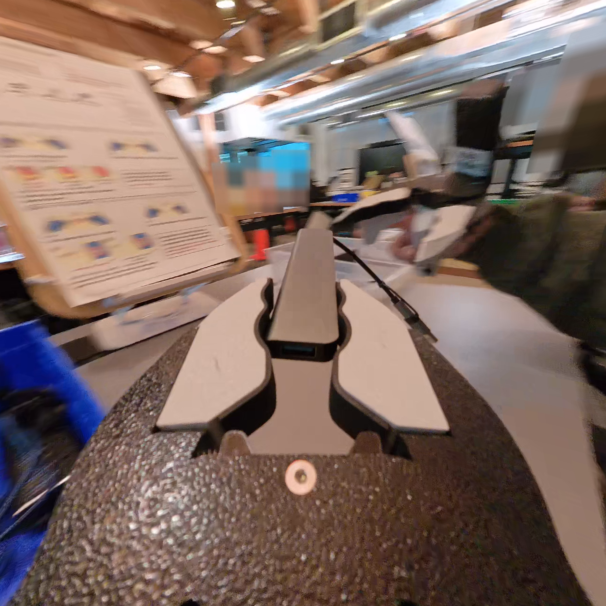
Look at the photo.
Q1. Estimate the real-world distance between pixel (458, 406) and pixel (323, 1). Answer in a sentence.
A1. A string stretched from pixel (458, 406) to pixel (323, 1) would measure 5.698 m.

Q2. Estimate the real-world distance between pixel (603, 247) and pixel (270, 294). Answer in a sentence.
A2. Pixel (603, 247) and pixel (270, 294) sit about 0.343 m from each other.

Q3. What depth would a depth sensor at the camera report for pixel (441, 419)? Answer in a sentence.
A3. The camera sees pixel (441, 419) at a depth of 0.063 m.

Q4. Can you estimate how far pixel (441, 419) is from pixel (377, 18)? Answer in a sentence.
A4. The direct distance between pixel (377, 18) and pixel (441, 419) works out to 4.422 m.

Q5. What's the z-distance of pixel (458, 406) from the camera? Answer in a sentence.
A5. Seen from the camera, pixel (458, 406) lies at a depth of 0.066 m.

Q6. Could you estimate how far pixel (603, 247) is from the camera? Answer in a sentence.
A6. The distance between the lens and pixel (603, 247) is 0.252 m.

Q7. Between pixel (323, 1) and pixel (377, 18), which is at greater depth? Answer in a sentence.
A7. Out of pixel (323, 1) and pixel (377, 18), the one further from the camera is pixel (323, 1).

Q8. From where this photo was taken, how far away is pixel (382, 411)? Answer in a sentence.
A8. Pixel (382, 411) appears at a camera distance of 0.065 m.

